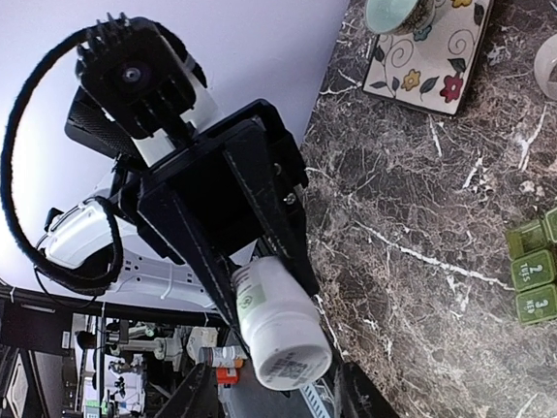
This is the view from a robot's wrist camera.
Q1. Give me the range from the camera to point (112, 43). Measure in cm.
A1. 9.9 cm

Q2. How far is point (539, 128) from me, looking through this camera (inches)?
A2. 9.7 in

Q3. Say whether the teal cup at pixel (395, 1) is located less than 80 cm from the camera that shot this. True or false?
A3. true

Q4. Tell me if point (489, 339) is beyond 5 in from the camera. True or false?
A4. true

